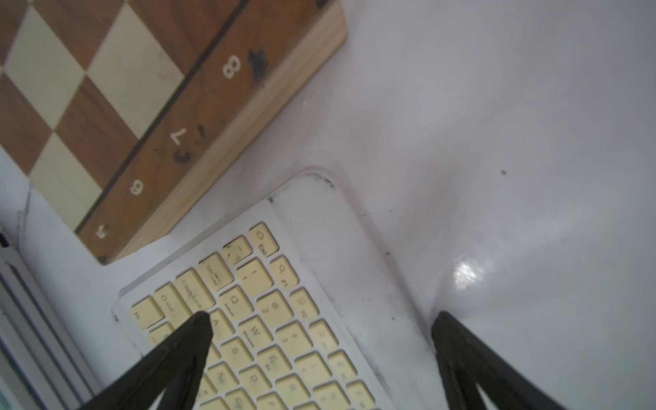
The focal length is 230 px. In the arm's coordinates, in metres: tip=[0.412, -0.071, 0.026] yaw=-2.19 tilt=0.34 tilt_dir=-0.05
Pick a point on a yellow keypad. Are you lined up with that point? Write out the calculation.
Yellow keypad: pixel (277, 319)
Where the gripper would land: (327, 306)
Error right in the image: about -0.026 m
Error up in the image: about -0.010 m
Image right, in the arm's axes = (cos(yaw), sin(yaw)) = (cos(-2.19), sin(-2.19)) = (-0.580, -0.814)
Image up, in the arm's axes = (-sin(yaw), cos(yaw)) = (0.814, -0.580)
Move = error right * image right + error up * image up = -0.026 * (-0.580, -0.814) + (-0.010) * (0.814, -0.580) = (0.007, 0.027) m
New position = tip + move = (0.412, -0.071) + (0.007, 0.027) = (0.419, -0.044) m
Length of the move = sqrt(0.007^2 + 0.027^2) = 0.028 m
Lined up (within 0.02 m)? 0.028 >= 0.02, so no
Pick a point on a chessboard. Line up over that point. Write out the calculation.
Chessboard: pixel (106, 106)
Where the gripper would land: (327, 306)
Error right in the image: about -0.070 m
Error up in the image: about 0.080 m
Image right, in the arm's axes = (cos(yaw), sin(yaw)) = (cos(-2.19), sin(-2.19)) = (-0.580, -0.814)
Image up, in the arm's axes = (-sin(yaw), cos(yaw)) = (0.814, -0.580)
Move = error right * image right + error up * image up = -0.070 * (-0.580, -0.814) + 0.080 * (0.814, -0.580) = (0.106, 0.011) m
New position = tip + move = (0.412, -0.071) + (0.106, 0.011) = (0.518, -0.060) m
Length of the move = sqrt(0.106^2 + 0.011^2) = 0.107 m
Lined up already (within 0.02 m)? 0.107 >= 0.02, so no
